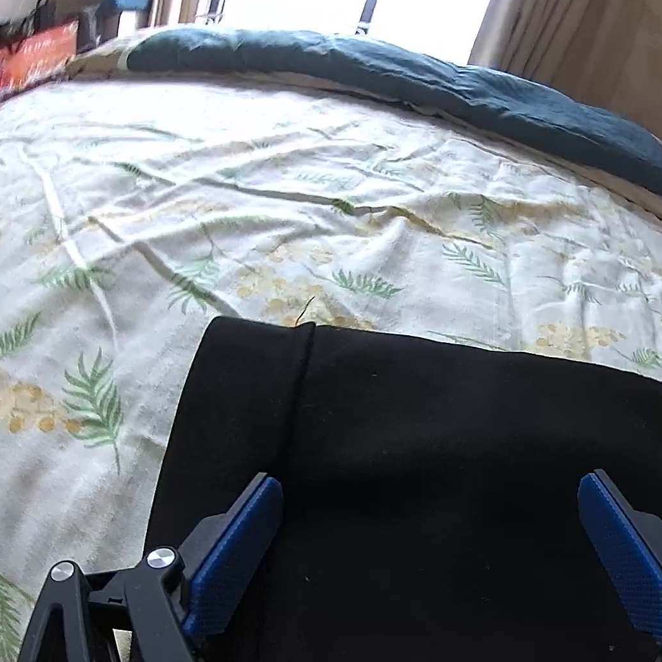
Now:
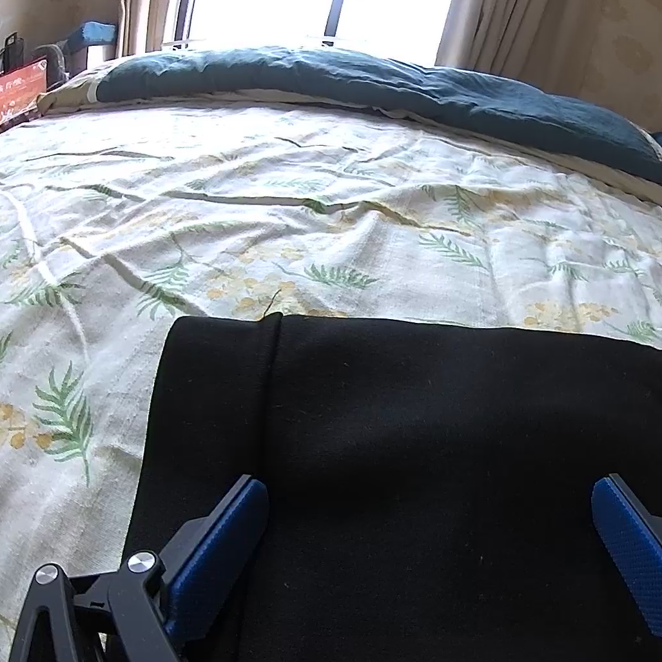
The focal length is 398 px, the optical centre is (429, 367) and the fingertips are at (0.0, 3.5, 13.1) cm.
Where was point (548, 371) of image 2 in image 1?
[559, 396]
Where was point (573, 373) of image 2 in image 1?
[581, 399]
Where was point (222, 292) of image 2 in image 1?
[252, 291]
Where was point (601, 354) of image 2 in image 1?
[605, 383]
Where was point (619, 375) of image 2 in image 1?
[621, 403]
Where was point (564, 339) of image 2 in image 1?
[571, 366]
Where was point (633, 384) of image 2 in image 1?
[633, 414]
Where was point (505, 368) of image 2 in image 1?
[516, 390]
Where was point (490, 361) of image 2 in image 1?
[503, 383]
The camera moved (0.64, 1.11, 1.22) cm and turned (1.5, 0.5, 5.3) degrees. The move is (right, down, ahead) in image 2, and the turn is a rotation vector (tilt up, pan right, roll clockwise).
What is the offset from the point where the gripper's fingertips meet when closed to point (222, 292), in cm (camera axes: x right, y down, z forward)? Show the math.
Same point in image 1: (252, 291)
Lens distortion: too large to triangulate
Estimated depth ≈ 17.0 cm
Right of the camera ≈ -9.9 cm
Down from the camera ≈ -3.6 cm
Offset = (right, down, depth) − fingertips = (-9.9, -3.6, 17.0) − (0.0, 3.5, 13.1) = (-9.9, -7.1, 3.9) cm
Would the fingertips close on that exact spot? no
